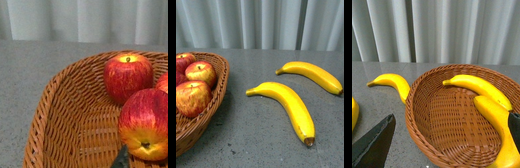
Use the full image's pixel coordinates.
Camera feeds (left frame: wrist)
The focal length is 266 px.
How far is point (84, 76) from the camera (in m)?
0.38
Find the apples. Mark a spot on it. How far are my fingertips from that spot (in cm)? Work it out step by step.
Where the fingertips would meet: pixel (143, 147), depth ≈ 10.2 cm
Apples: pixel (149, 121), depth ≈ 25.6 cm
Ahead = object depth − fingertip depth = 25.6 − 10.2 = 15.4 cm
Right of the fingertips ≈ 2.0 cm
Down from the fingertips ≈ 0.7 cm
Distance = √(ahead² + right² + down²) = √(15.4² + 2.0² + 0.7²) = 15.5 cm
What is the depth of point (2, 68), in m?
0.51
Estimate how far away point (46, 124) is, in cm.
26.5
